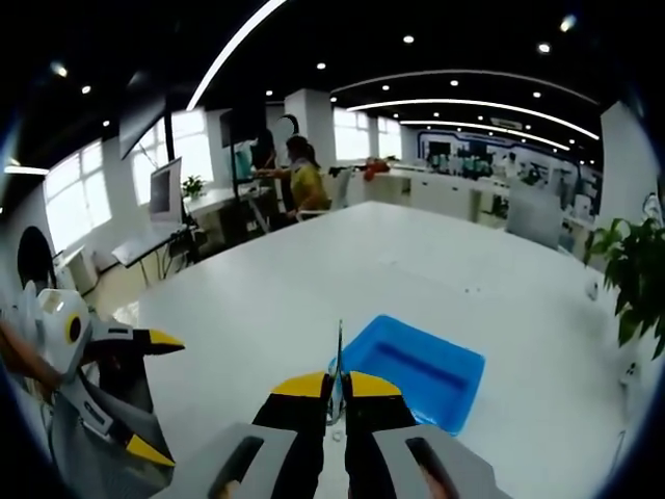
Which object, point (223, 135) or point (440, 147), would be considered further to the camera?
point (440, 147)

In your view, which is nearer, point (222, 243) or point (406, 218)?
point (406, 218)

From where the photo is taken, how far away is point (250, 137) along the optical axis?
1.47 m

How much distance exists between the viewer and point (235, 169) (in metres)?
1.53

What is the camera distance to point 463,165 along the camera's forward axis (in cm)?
419.7

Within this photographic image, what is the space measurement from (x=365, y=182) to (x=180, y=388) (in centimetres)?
313.7

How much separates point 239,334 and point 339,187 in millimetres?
1752

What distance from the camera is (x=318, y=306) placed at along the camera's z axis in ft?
1.36

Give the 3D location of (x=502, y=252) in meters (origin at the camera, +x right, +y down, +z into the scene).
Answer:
(0.552, -0.043, 0.573)

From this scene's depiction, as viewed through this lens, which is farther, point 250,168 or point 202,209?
point 202,209

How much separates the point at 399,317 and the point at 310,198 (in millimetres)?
1593

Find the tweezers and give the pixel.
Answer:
(340, 359)

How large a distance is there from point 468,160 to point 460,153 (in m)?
0.53

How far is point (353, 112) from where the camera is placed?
4762 millimetres

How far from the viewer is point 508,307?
1.160 feet

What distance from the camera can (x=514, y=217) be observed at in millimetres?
1076

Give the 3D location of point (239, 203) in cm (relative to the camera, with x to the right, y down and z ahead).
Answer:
(-80.7, -52.1, 167.3)

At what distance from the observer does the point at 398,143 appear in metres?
5.54
